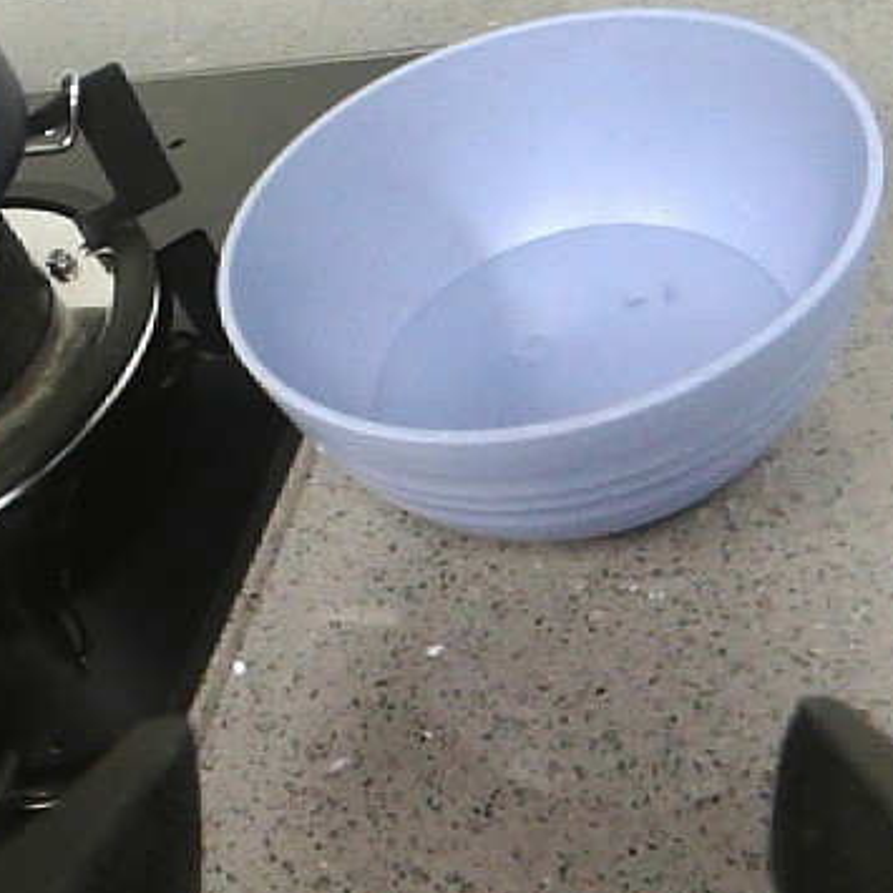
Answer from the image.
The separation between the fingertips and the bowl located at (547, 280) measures 0.244 meters.
